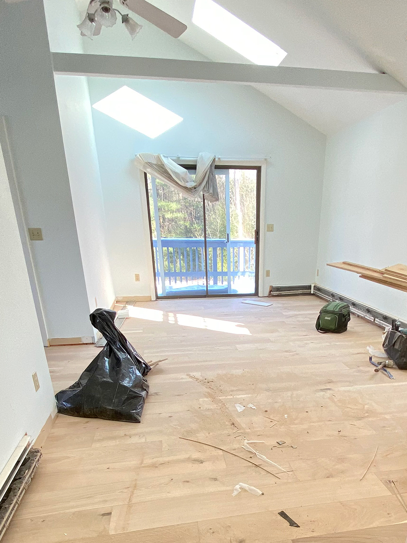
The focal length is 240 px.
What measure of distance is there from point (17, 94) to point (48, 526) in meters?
2.93

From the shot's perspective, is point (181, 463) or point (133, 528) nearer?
point (133, 528)

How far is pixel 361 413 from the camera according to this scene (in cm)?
158

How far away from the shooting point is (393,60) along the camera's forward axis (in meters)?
2.00

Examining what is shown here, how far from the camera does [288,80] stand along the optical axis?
2121 mm

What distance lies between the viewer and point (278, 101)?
11.1ft

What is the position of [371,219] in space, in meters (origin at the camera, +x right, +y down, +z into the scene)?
(2.03, -0.62, 2.90)

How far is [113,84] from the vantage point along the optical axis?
10.3 feet

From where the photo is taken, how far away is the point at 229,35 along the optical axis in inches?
104

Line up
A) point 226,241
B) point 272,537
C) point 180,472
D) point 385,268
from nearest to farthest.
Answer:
point 272,537
point 180,472
point 385,268
point 226,241

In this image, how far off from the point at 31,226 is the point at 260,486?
264 centimetres

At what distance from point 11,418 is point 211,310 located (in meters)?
2.51

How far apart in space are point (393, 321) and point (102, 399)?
2.55 meters

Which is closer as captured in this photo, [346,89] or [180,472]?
[180,472]

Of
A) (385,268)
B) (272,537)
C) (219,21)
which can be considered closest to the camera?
(272,537)

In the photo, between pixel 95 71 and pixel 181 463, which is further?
pixel 95 71

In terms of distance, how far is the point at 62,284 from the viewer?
7.88ft

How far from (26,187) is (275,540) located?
2.93 m

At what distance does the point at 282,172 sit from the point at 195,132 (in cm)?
142

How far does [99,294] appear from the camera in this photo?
294cm

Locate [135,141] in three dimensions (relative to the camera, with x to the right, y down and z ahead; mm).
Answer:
(-956, -1829, 3369)

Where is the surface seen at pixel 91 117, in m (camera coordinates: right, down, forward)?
(-1.51, -2.07, 3.22)

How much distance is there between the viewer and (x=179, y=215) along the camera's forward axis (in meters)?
3.78
